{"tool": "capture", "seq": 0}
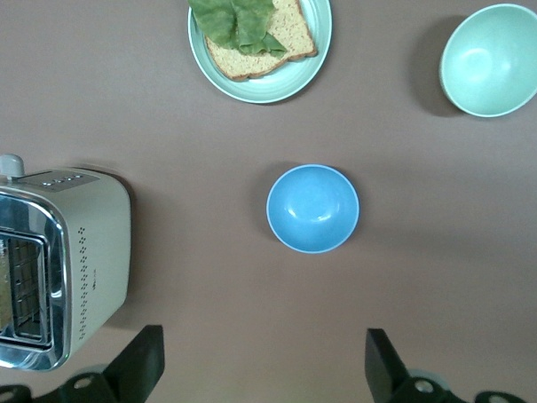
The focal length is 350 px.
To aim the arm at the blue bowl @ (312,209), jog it 0.051 m right and 0.040 m up.
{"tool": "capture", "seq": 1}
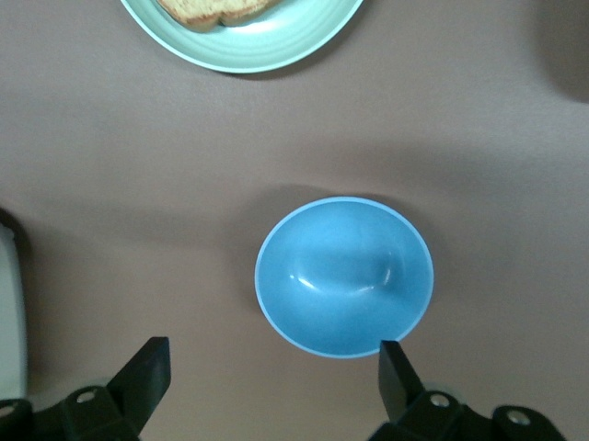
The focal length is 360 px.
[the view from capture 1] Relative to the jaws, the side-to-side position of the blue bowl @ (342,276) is 0.051 m right.
